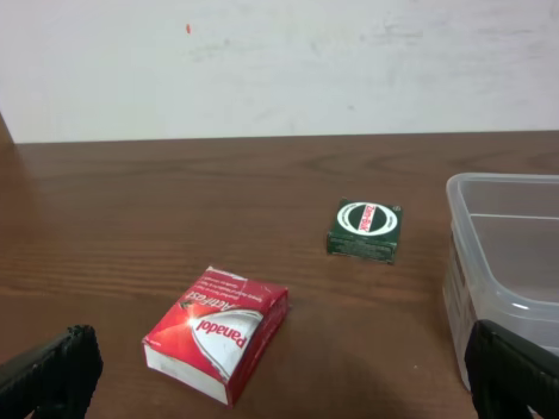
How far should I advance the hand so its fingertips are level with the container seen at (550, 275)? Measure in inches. Around 7.6 in.
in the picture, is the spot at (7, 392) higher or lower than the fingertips Lower.
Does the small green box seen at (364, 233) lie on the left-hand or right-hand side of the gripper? Right.
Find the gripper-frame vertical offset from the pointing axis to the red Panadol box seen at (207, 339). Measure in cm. Down 11.9 cm.
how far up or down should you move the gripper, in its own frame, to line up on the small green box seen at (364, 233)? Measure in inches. Down 4.1 in.
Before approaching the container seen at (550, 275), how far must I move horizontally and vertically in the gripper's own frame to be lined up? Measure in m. Right 0.231 m, down 0.122 m.
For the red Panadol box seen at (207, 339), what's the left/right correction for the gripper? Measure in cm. Left 4.3 cm.
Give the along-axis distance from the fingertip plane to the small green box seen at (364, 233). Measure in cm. Around 23.3 cm.
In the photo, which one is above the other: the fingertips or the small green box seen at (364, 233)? The small green box seen at (364, 233).
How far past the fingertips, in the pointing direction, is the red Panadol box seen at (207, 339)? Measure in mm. Around 118 mm.
